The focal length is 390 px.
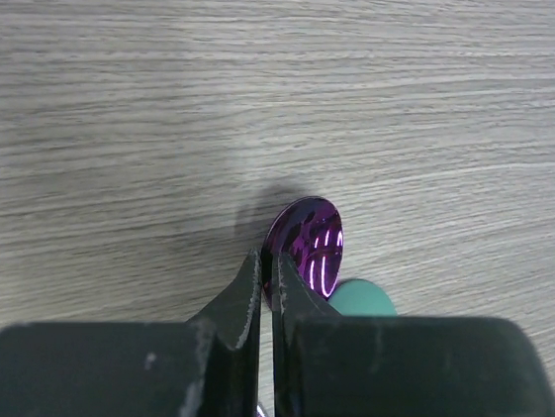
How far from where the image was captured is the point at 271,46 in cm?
15.0

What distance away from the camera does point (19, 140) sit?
0.123 meters

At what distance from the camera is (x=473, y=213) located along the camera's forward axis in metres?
0.194

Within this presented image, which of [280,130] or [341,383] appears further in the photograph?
[280,130]

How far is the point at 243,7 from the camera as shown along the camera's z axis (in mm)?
145

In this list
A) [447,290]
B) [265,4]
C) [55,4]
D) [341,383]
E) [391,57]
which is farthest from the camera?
[447,290]

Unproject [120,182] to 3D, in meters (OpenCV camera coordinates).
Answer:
(-0.055, -0.009, 0.135)

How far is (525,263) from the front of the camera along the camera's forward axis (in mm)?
211

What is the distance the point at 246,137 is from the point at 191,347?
4.81 inches

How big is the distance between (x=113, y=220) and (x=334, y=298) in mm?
94

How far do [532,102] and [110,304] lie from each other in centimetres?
22.3

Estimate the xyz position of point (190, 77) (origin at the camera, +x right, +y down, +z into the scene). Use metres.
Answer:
(-0.031, -0.047, 0.140)

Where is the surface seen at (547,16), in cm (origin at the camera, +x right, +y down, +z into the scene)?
(14.1, -10.0, 20.0)

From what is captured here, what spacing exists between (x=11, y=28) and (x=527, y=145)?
232 mm

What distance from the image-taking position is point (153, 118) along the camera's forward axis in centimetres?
13.7

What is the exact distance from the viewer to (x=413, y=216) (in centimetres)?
18.1

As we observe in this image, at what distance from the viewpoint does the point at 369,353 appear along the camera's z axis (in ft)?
0.105

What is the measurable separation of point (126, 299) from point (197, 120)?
0.229 feet

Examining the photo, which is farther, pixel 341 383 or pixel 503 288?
pixel 503 288

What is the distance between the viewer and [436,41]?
177 mm

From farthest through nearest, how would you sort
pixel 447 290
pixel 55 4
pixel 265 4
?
1. pixel 447 290
2. pixel 265 4
3. pixel 55 4

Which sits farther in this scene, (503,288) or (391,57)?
(503,288)

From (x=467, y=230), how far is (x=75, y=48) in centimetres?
18.6
